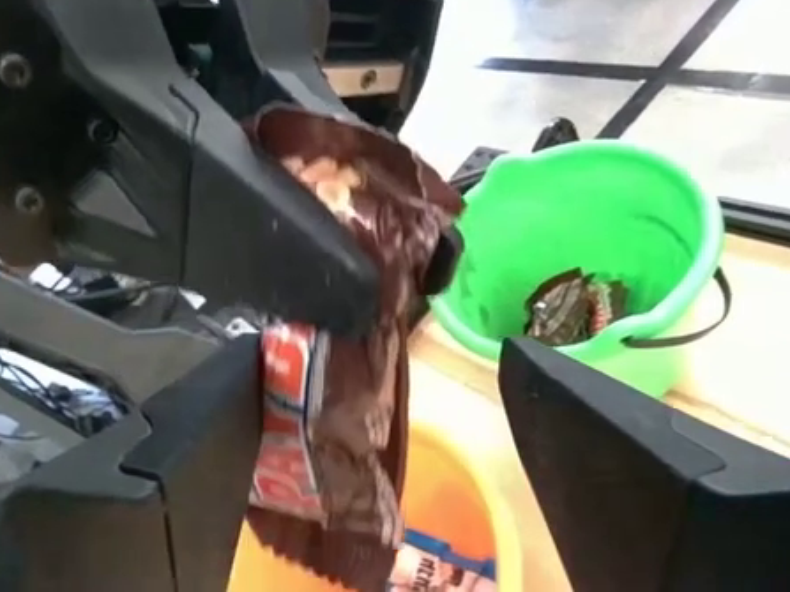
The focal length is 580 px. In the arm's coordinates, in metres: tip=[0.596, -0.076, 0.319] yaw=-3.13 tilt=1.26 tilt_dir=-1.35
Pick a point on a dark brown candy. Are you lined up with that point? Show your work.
Dark brown candy: at (357, 402)
Going straight down, the gripper lands at: (400, 368)
Gap right in the image ≈ -0.002 m
Gap up in the image ≈ -0.014 m
Image right, in the arm's axes = (cos(yaw), sin(yaw)) = (cos(-3.13), sin(-3.13)) = (-1.000, -0.012)
Image up, in the arm's axes = (-sin(yaw), cos(yaw)) = (0.012, -1.000)
Move = gap right × image right + gap up × image up = -0.002 × (-1.000, -0.012) + (-0.014) × (0.012, -1.000) = (0.002, 0.014) m
New position = tip + move = (0.596, -0.076) + (0.002, 0.014) = (0.598, -0.062) m
Distance to move = √(0.002² + 0.014²) = 0.014 m
Lined up (within 0.02 m)? 0.014 < 0.02, so yes
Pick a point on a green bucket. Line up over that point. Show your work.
Green bucket: at (587, 246)
Going straight down, the gripper lands at: (400, 368)
Gap right in the image ≈ 0.045 m
Gap up in the image ≈ 0.258 m
Image right, in the arm's axes = (cos(yaw), sin(yaw)) = (cos(-3.13), sin(-3.13)) = (-1.000, -0.012)
Image up, in the arm's axes = (-sin(yaw), cos(yaw)) = (0.012, -1.000)
Move = gap right × image right + gap up × image up = 0.045 × (-1.000, -0.012) + 0.258 × (0.012, -1.000) = (-0.042, -0.259) m
New position = tip + move = (0.596, -0.076) + (-0.042, -0.259) = (0.554, -0.335) m
Distance to move = √((-0.042)² + (-0.259)²) = 0.262 m
Already lined up (within 0.02 m)? 0.262 ≥ 0.02, so no
